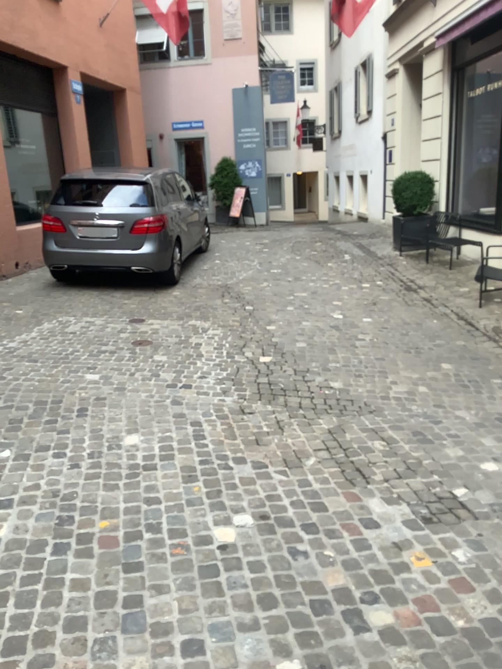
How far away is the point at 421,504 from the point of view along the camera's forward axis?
9.23 ft

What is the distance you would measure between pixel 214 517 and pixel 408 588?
91 cm

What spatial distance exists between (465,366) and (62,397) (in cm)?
339

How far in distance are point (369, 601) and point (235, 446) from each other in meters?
1.35

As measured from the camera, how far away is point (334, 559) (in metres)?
2.39

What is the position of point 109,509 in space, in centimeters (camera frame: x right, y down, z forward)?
(-67, 88, 264)

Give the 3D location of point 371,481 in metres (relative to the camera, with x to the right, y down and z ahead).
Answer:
(0.67, 0.85, 3.02)

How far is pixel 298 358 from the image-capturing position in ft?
16.0

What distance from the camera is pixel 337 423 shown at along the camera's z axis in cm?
372

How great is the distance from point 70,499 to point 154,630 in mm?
949

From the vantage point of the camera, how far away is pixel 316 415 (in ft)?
12.5

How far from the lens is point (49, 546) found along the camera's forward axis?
7.73ft

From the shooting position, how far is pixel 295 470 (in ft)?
10.2

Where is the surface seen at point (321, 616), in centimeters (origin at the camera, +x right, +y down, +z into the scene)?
(27, 110, 208)

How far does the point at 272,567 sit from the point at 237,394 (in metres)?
1.85

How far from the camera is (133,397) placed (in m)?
3.95

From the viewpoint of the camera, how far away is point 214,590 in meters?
2.16

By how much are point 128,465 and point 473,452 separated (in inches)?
81.7
